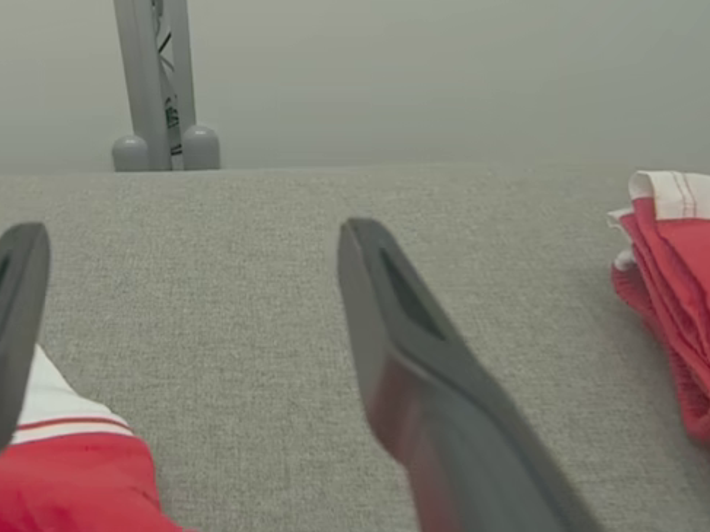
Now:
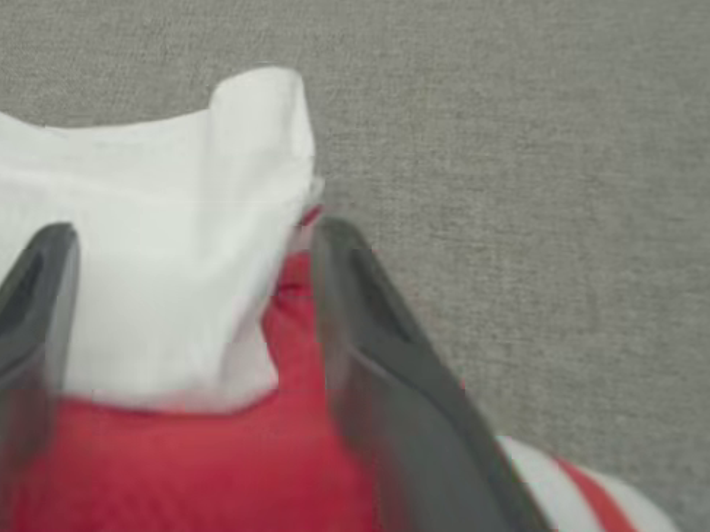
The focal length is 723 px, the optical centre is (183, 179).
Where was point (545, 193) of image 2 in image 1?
[267, 413]
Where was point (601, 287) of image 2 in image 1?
[292, 464]
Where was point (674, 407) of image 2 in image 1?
[326, 525]
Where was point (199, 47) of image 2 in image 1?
[66, 332]
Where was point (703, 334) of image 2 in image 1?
[343, 485]
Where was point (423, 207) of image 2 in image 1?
[199, 426]
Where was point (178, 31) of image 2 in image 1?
[53, 321]
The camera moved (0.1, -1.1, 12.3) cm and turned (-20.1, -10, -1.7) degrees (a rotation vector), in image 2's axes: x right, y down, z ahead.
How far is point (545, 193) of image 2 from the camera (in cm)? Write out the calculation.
Same point in image 1: (267, 413)
Lens distortion: small
With the camera's turn undone = (267, 413) rotated by (20.1, 10, 1.7) degrees = (389, 159)
Parallax in x = 389 - 545 = -156 px
Pixels from centre = 389 - 183 = 206 px
Depth = (focal length * move right - pixels from centre * move ahead) / parallax = (723 * 0.1 - 206 * 12.3) / (-156) = (72.3 - 2533.8) / (-156) = -2461.5 / (-156) = 15.8 cm
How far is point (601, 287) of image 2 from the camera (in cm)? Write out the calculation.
Same point in image 1: (292, 464)
Lens distortion: small
With the camera's turn undone = (292, 464) rotated by (20.1, 10, 1.7) degrees = (409, 207)
Parallax in x = 409 - 601 = -192 px
Pixels from centre = 409 - 183 = 226 px
Depth = (focal length * move right - pixels from centre * move ahead) / parallax = (723 * 0.1 - 226 * 12.3) / (-192) = (72.3 - 2779.8) / (-192) = -2707.5 / (-192) = 14.1 cm
